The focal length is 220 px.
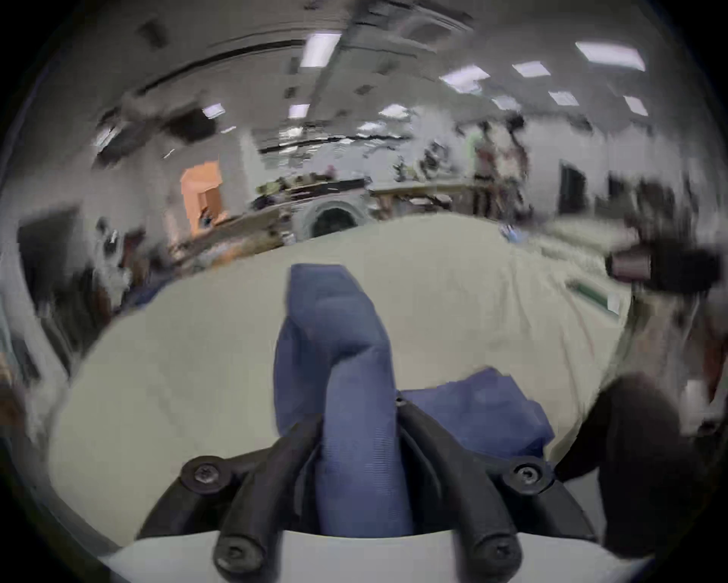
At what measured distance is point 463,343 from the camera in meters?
0.299

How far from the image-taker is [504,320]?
1.065 ft

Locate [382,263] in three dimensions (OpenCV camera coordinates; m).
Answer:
(0.052, -0.083, 0.622)

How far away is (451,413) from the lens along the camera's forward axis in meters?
0.151

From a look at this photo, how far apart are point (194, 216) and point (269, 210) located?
221.35 inches

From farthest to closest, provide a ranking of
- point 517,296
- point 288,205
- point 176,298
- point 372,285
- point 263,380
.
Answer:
point 288,205
point 176,298
point 372,285
point 517,296
point 263,380

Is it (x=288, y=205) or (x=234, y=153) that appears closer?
(x=288, y=205)

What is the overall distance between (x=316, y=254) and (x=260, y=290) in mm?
291

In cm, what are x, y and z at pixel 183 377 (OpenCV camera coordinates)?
(-33.4, 15.9, 28.6)

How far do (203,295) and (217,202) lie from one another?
6.217m

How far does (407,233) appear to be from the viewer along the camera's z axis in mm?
904

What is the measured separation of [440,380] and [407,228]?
839 mm

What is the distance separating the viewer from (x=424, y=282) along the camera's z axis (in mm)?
484

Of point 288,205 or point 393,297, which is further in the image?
point 288,205

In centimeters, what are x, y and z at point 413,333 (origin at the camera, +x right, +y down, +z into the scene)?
(7.9, 6.7, 33.9)

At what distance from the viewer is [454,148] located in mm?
5522

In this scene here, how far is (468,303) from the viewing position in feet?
1.269

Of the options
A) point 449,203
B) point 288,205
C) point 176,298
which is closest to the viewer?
point 176,298

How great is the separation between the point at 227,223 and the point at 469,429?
1673mm

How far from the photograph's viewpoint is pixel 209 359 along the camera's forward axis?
12.99 inches

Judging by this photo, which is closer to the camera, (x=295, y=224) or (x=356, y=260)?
(x=356, y=260)

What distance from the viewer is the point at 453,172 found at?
13.003 ft

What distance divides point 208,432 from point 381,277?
0.478 meters
